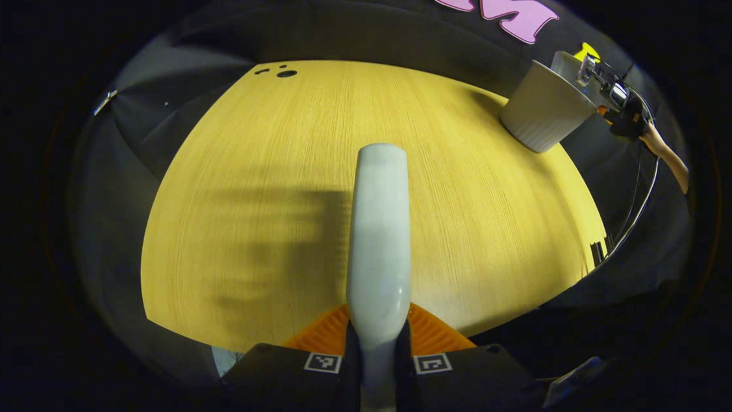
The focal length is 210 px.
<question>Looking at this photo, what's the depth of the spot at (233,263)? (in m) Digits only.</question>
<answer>0.196</answer>
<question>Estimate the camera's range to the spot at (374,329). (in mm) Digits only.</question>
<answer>90</answer>
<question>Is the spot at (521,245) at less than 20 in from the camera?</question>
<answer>yes</answer>
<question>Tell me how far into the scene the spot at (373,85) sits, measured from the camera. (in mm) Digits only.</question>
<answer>413</answer>
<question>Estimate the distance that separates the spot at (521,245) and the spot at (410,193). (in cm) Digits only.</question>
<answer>20.9</answer>
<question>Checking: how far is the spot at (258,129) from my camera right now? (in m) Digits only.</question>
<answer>0.298</answer>
